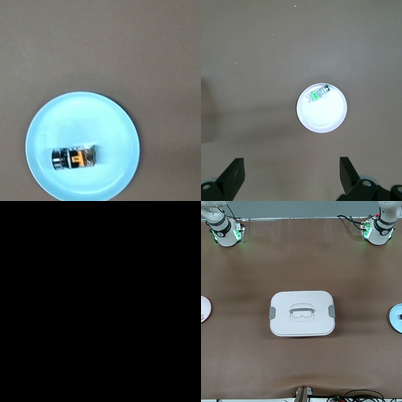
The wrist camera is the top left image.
Operator: How wide does the plate at pixel (114,127) measure? Tell me briefly.
Robot: Probably around 18.6 cm.
Operator: Find the distance between the plate at pixel (114,127) and the camera. Tell me briefly.
Robot: The plate at pixel (114,127) sits about 53.9 cm away.
Operator: What's the camera's distance to the switch at pixel (74,158)? Tell me briefly.
Robot: It's roughly 51.8 cm from the lens.
